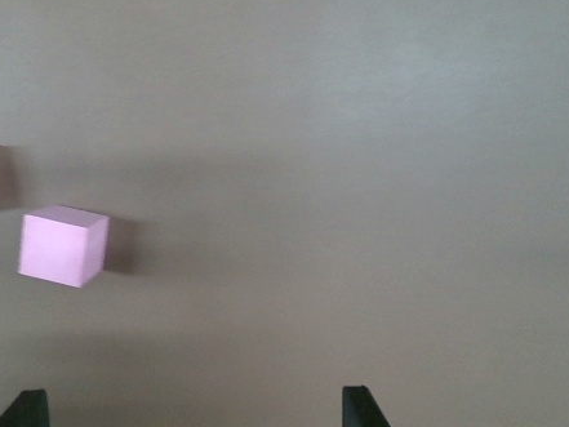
Along the approach vector, what's the offset from the TCP to the pink block at <62, 239>? Round it.

Close to 31 centimeters.

gripper to the pink block at <62, 239>: go left or go right?

Easy: left.

